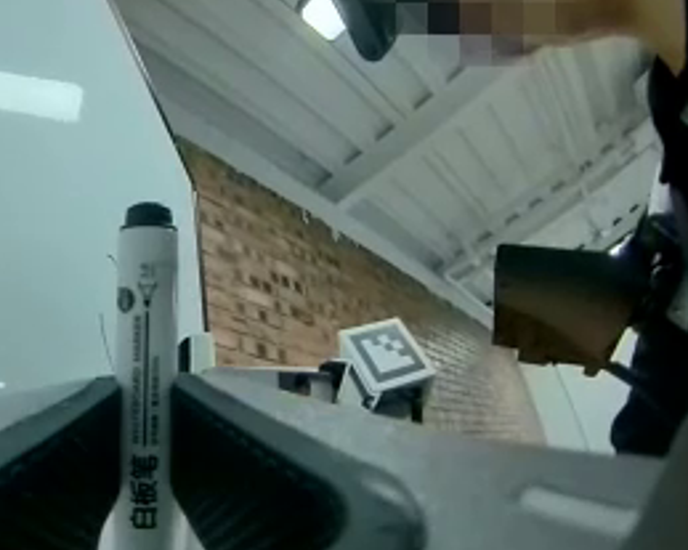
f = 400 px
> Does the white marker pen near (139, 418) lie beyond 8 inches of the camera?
no
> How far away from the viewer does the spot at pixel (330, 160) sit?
2.334 metres
